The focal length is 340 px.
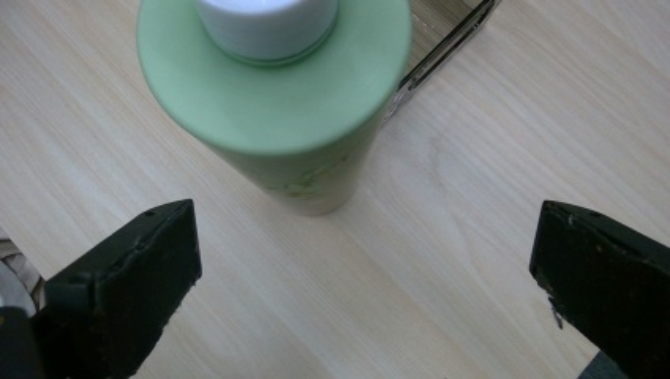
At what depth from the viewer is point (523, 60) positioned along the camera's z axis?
29.3cm

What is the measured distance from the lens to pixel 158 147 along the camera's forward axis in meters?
0.278

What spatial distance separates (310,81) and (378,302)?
20.6cm

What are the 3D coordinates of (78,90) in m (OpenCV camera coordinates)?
(-0.215, -0.083, 0.286)

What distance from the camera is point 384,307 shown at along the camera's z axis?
25.7 cm

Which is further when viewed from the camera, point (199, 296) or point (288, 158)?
point (199, 296)

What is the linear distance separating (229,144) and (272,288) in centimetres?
18.9

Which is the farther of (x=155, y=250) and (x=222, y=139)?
(x=222, y=139)

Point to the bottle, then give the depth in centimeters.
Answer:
(275, 95), 9.1 centimeters

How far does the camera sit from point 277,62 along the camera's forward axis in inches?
3.44

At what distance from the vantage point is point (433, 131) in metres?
0.281

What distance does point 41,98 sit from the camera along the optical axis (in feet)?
0.933

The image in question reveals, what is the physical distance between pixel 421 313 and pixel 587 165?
0.181 m

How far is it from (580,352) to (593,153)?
155 millimetres

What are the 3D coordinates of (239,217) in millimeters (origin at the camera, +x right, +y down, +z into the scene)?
(-74, 22, 268)

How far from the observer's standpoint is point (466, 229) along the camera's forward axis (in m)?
0.267

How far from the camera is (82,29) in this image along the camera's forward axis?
29.6cm

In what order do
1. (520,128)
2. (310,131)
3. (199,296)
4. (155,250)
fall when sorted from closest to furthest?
1. (155,250)
2. (310,131)
3. (199,296)
4. (520,128)

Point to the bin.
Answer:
(443, 54)
